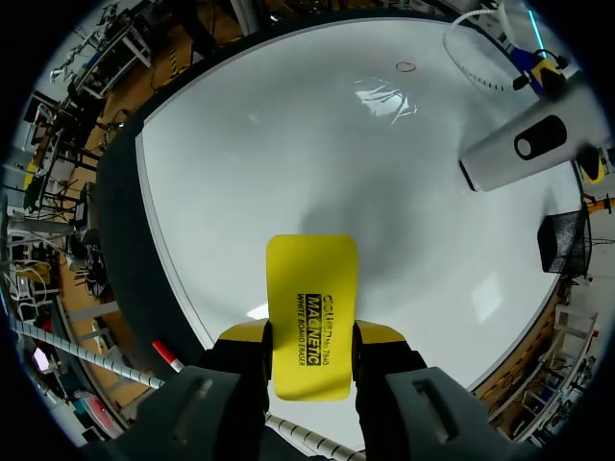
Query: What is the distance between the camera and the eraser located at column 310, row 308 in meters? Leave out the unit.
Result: 0.096
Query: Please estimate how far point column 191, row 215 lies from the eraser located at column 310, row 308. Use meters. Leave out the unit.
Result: 0.161
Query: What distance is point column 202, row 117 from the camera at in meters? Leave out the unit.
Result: 0.190
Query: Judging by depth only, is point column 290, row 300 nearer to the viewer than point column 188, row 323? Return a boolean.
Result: true
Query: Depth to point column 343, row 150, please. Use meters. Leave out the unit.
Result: 0.177
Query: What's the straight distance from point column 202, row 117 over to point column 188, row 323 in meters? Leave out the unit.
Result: 0.242
